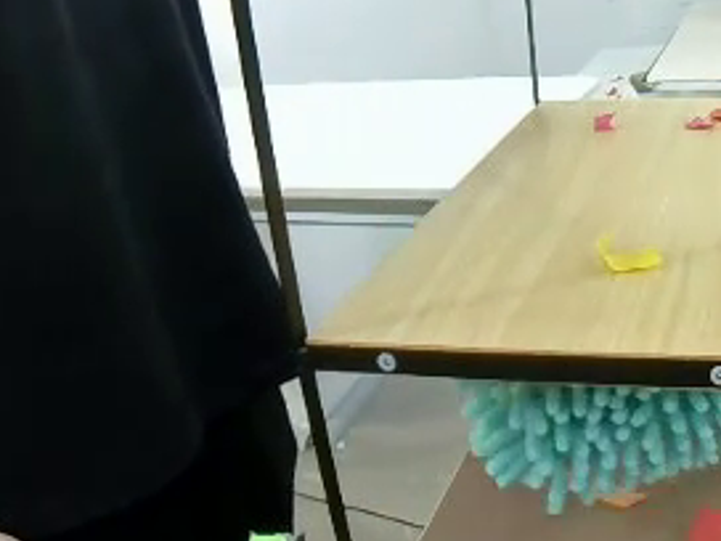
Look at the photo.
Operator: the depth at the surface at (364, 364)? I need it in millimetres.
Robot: about 372 millimetres
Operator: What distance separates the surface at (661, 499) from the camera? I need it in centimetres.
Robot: about 49.2 centimetres
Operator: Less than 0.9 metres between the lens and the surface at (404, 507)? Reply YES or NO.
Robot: NO
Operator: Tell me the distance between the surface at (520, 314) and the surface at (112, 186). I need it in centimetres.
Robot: about 30.0 centimetres
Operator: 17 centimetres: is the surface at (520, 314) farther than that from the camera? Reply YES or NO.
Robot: YES
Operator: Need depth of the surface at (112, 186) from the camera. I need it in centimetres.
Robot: about 57.0 centimetres
